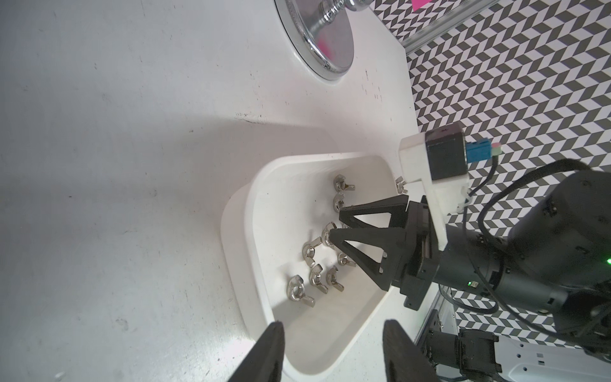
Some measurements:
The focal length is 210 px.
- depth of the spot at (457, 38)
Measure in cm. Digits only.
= 61.2
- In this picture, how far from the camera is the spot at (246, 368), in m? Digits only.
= 0.064
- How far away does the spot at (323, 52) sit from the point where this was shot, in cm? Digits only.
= 28.5
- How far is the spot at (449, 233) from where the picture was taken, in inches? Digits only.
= 8.1
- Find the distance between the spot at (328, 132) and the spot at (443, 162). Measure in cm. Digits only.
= 18.5
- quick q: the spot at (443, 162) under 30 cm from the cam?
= yep
